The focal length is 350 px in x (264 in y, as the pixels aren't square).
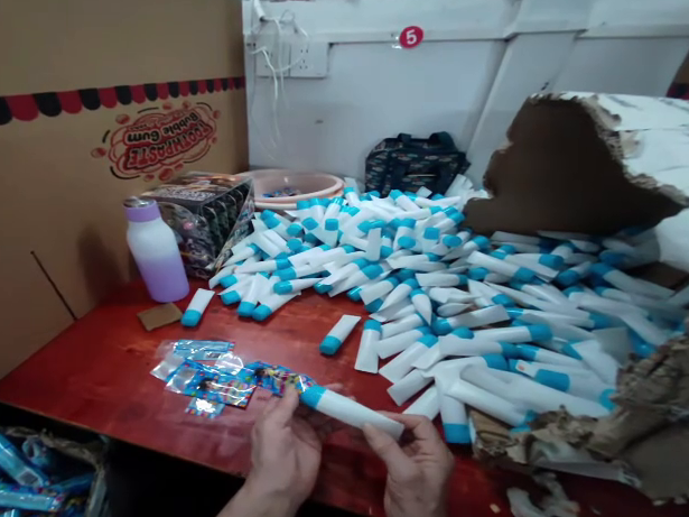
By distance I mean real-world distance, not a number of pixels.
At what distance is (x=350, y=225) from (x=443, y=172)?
0.960 feet

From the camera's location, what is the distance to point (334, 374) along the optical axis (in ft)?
1.646

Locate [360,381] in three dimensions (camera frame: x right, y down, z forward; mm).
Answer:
(18, 224, 495)

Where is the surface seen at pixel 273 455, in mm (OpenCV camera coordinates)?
(-64, 228, 304)

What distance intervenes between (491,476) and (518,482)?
2.5 cm

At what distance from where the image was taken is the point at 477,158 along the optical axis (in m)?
0.909

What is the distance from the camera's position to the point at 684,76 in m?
0.751

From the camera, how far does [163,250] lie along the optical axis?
53.2 centimetres

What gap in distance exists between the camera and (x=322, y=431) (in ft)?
1.227

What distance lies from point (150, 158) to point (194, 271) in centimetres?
29.0

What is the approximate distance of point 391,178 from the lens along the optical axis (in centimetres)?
86.5

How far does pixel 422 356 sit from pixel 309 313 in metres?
0.204

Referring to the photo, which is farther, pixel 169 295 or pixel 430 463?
pixel 169 295

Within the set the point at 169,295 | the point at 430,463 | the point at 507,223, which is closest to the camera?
the point at 430,463

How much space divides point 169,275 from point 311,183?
588mm

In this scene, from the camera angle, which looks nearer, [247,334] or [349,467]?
[349,467]

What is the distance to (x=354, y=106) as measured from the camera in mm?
901

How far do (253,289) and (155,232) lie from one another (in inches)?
8.17

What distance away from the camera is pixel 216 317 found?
575mm

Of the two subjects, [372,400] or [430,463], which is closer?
[430,463]

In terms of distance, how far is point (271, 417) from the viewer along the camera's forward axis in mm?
328

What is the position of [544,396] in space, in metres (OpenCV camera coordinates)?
(0.209, 0.195, 0.417)

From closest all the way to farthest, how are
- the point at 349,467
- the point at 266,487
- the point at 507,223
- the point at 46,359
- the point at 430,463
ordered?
the point at 266,487 → the point at 430,463 → the point at 349,467 → the point at 46,359 → the point at 507,223
